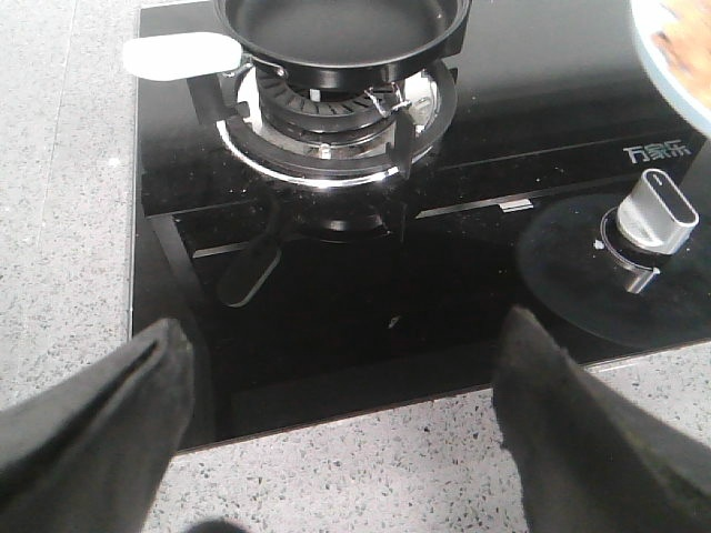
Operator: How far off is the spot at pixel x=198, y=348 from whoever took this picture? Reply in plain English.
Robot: From where the picture was taken, the spot at pixel x=198, y=348 is about 30.2 cm away.
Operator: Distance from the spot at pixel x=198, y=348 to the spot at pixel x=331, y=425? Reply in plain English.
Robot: The direct distance between the spot at pixel x=331, y=425 and the spot at pixel x=198, y=348 works out to 8.6 cm.
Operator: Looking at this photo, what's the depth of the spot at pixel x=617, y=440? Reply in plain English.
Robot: Measured from the camera, the spot at pixel x=617, y=440 is 7.4 cm away.
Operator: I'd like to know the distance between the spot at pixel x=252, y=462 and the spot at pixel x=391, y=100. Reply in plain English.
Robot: From the spot at pixel x=252, y=462 to the spot at pixel x=391, y=100 it is 22.1 cm.
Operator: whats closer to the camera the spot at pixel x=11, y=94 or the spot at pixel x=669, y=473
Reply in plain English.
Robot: Measured from the camera, the closer of the spot at pixel x=11, y=94 and the spot at pixel x=669, y=473 is the spot at pixel x=669, y=473.
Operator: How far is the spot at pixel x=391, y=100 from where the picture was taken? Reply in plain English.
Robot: The depth of the spot at pixel x=391, y=100 is 34.0 cm.
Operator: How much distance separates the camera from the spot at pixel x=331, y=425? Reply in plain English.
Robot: The estimated depth of the spot at pixel x=331, y=425 from the camera is 27.8 cm.
